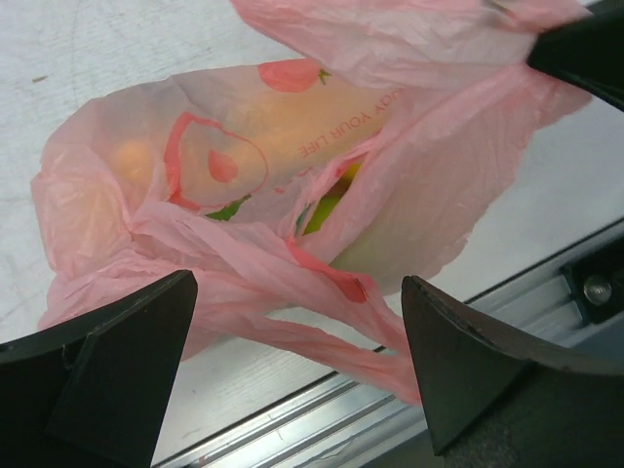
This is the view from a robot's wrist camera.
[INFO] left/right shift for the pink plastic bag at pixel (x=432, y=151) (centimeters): right: 7
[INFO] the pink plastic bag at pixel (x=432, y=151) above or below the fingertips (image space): above
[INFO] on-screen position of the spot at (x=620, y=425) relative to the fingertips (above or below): below
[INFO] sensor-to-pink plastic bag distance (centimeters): 20
